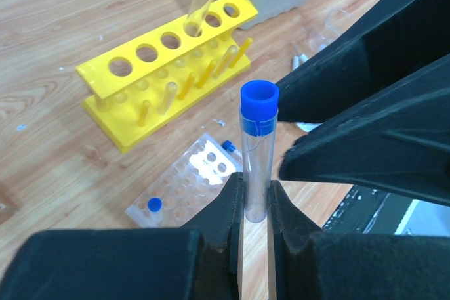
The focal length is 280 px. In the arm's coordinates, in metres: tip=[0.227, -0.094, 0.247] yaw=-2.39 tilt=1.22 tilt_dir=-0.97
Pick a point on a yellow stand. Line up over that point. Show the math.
Yellow stand: at (149, 92)
Spot straight below the gripper: (256, 183)
Offset right in the picture ~ -0.062 m
Offset up in the picture ~ 0.149 m
Picture right, in the arm's axes = (cos(yaw), sin(yaw)) = (cos(-2.39), sin(-2.39)) = (-0.731, -0.683)
Picture up, in the arm's axes = (-sin(yaw), cos(yaw)) = (0.683, -0.731)
Move = offset right * picture right + offset up * picture up = -0.062 * (-0.731, -0.683) + 0.149 * (0.683, -0.731) = (0.147, -0.067) m
Goal = tip + move = (0.227, -0.094) + (0.147, -0.067) = (0.374, -0.161) m
Length of the move = sqrt(0.147**2 + (-0.067)**2) = 0.162 m
Lined up already (within 0.02 m)? 0.162 >= 0.02, so no
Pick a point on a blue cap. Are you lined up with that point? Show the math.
Blue cap: at (260, 90)
Spot straight below the gripper: (256, 183)
Offset right in the picture ~ -0.025 m
Offset up in the picture ~ 0.018 m
Picture right, in the arm's axes = (cos(yaw), sin(yaw)) = (cos(-2.39), sin(-2.39)) = (-0.731, -0.683)
Picture up, in the arm's axes = (-sin(yaw), cos(yaw)) = (0.683, -0.731)
Move = offset right * picture right + offset up * picture up = -0.025 * (-0.731, -0.683) + 0.018 * (0.683, -0.731) = (0.031, 0.004) m
Goal = tip + move = (0.227, -0.094) + (0.031, 0.004) = (0.258, -0.090) m
Length of the move = sqrt(0.031**2 + 0.004**2) = 0.031 m
Lined up (within 0.02 m)? 0.031 >= 0.02, so no
